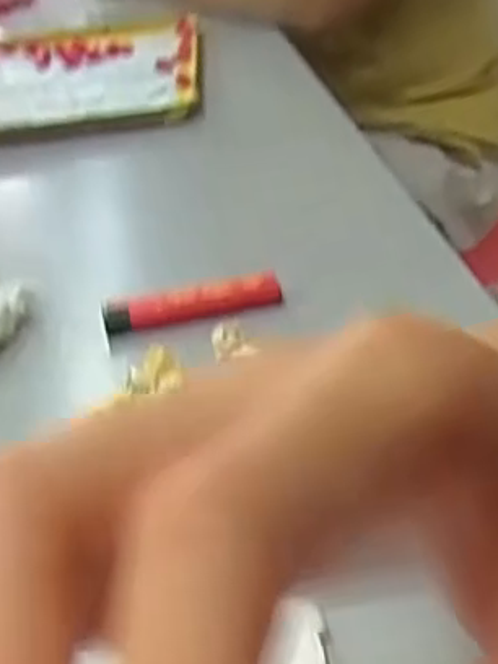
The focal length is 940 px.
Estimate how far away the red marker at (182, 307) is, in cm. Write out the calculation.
Opposite edges: (103, 320), (281, 286)
Actual size across the view ≈ 8.1 cm
Size in pixels = √((281 − 103)² + (320 − 286)²) = 181 px
Distance = focal length × actual size / size in pixels = 940 × 8.1 / 181 = 42.1 cm
